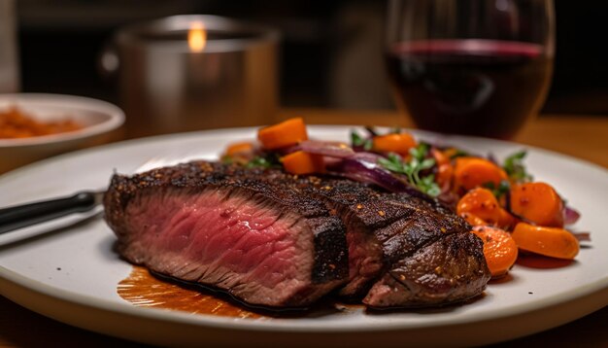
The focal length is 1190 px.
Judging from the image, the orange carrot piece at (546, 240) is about 1.0 inches long.
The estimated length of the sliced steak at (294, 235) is 5.7 inches.
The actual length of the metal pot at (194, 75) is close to 4.1 inches.
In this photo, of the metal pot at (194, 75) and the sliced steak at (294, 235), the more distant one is the metal pot.
